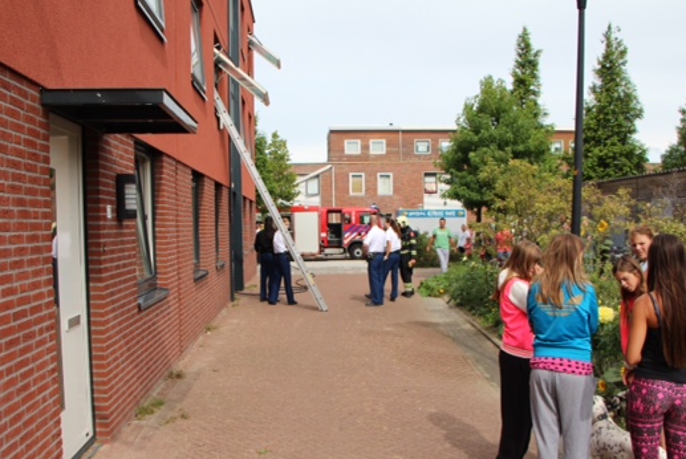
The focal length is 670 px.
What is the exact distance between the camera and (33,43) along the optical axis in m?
3.73

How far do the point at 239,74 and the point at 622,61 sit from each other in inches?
1414

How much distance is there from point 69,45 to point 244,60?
14.3 meters

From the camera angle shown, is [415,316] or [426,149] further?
[426,149]

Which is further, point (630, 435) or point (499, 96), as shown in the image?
point (499, 96)

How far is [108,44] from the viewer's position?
5059 mm

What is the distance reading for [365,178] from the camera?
4881 centimetres

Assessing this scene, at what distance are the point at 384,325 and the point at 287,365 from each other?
3362 millimetres

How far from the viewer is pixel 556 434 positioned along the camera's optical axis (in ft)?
13.2

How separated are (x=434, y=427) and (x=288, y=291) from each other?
805 centimetres

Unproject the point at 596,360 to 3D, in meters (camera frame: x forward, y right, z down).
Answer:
(6.43, 2.42, 1.25)

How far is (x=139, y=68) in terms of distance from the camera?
19.6 ft

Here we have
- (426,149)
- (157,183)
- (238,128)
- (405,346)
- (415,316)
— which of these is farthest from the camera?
(426,149)

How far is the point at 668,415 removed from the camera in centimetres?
358

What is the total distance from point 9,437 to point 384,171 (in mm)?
46112

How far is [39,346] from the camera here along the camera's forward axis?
12.2 ft

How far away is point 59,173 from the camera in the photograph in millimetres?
4522

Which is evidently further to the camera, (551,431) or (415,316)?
(415,316)

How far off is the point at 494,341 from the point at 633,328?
6106 millimetres

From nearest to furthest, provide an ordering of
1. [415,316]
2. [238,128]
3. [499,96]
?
1. [415,316]
2. [238,128]
3. [499,96]

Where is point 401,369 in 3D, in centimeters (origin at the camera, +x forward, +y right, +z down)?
(791, 69, 167)

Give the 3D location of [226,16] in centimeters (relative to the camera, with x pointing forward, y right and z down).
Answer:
(1467, -256, -466)

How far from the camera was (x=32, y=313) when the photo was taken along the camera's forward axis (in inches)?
143
